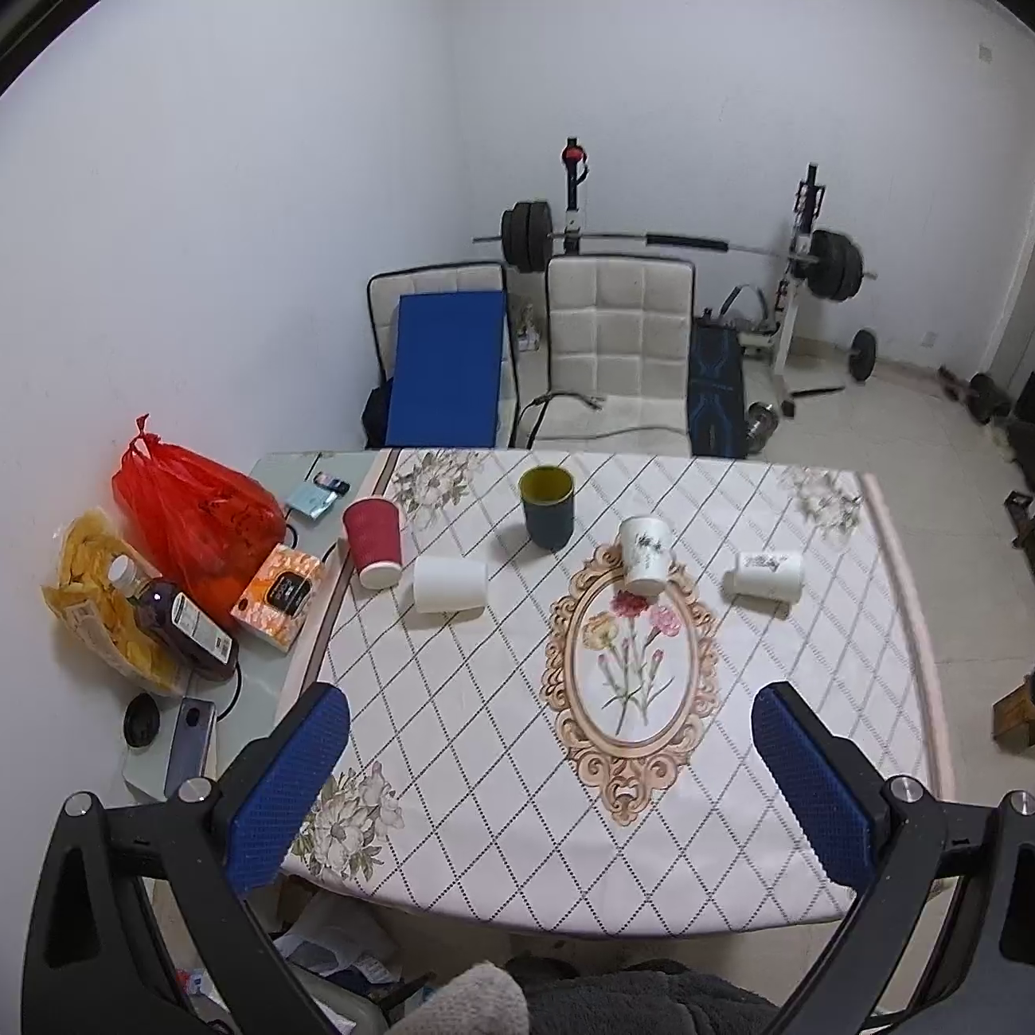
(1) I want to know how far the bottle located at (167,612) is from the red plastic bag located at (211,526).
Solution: Roughly 17.7cm
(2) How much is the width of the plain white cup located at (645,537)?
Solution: Roughly 6.8cm
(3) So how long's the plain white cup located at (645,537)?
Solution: Roughly 11.0cm
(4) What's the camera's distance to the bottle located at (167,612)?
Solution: Roughly 48.3cm
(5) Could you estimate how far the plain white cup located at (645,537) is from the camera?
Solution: Roughly 65.4cm
